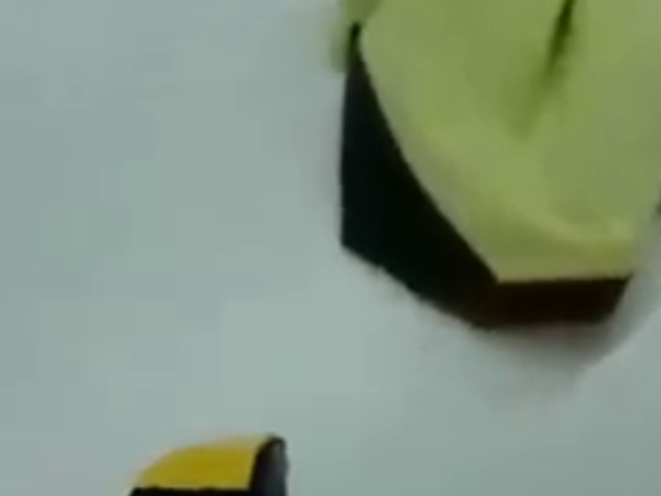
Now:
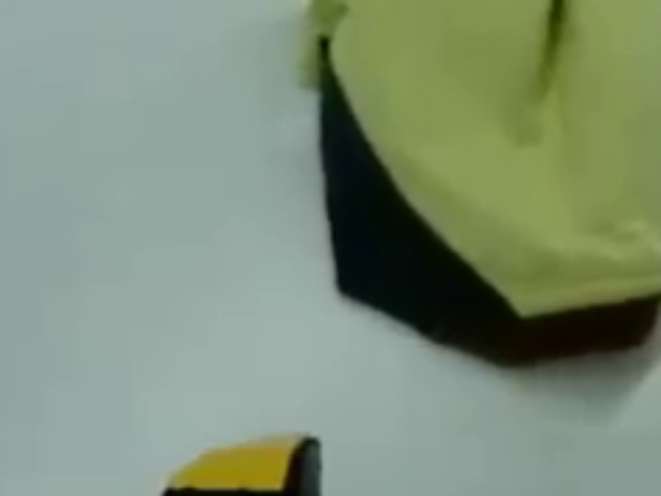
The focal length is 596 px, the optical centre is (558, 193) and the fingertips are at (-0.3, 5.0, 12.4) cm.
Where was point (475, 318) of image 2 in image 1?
[458, 280]
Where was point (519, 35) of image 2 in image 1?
[527, 42]
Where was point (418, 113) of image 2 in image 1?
[432, 101]
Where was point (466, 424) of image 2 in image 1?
[440, 383]
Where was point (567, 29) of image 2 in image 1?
[570, 42]
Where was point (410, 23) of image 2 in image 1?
[434, 22]
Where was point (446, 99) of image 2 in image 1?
[457, 91]
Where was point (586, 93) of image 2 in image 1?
[581, 100]
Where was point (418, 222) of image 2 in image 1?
[421, 193]
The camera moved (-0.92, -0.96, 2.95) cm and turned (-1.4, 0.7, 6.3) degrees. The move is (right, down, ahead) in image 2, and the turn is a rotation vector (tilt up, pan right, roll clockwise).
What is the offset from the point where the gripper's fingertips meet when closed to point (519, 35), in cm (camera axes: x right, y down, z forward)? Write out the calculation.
Match in image 1: (527, 42)
Lens distortion: small
Corrected for the turn = (527, 42) rotated by (1.4, -0.7, -6.3) degrees = (502, 31)
Disparity in x = 502 - 519 = -17 px
Pixels from centre = 502 - 558 = -56 px
Depth = (focal length × move right - pixels from centre × move ahead) / disparity = (596 × (-0.92) - (-56) × 2.95) / (-17) = (-548.32 - (-165.2)) / (-17) = -383.12 / (-17) = 22.5 cm
Right of the camera = (x - centre x) × depth / focal length = (519 - 558) × 22.5 / 596 = -1.5 cm
Down from the camera = (y - centre y) × depth / focal length = (35 - 193) × 22.5 / 596 = -6.0 cm
From the fingertips = (right, down, depth) - fingertips = (-1.5, -6.0, 22.5) - (-0.3, 5.0, 12.4) = (-1.2, -11.0, 10.1) cm
Is that point where the fingertips would close? no
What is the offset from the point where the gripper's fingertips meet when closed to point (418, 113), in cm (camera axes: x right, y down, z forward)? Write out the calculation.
Match in image 1: (432, 101)
Lens distortion: too large to triangulate
Depth by eye ≈ 20.8 cm
Right of the camera = (x - centre x) × depth / focal length = (418 - 558) × 20.8 / 596 = -4.9 cm
Down from the camera = (y - centre y) × depth / focal length = (113 - 193) × 20.8 / 596 = -2.8 cm
From the fingertips = (right, down, depth) - fingertips = (-4.9, -2.8, 20.8) - (-0.3, 5.0, 12.4) = (-4.6, -7.8, 8.4) cm
Is that point where the fingertips would close? no
